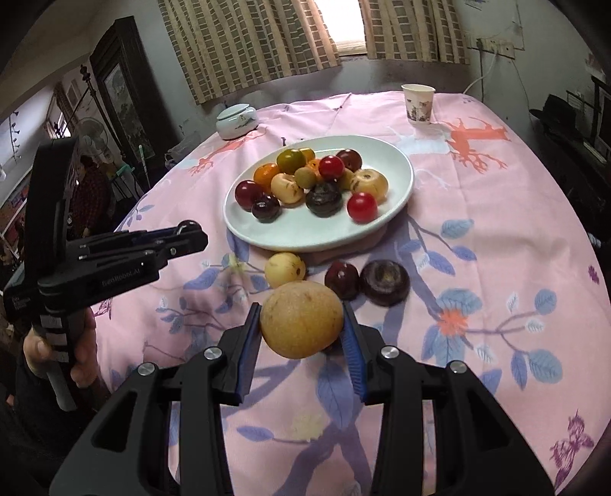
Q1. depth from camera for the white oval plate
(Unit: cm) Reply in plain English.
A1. Close to 27.6 cm.

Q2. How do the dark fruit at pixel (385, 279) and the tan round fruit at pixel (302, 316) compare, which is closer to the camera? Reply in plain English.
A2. The tan round fruit is nearer.

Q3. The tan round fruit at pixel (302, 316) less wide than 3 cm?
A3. Nope.

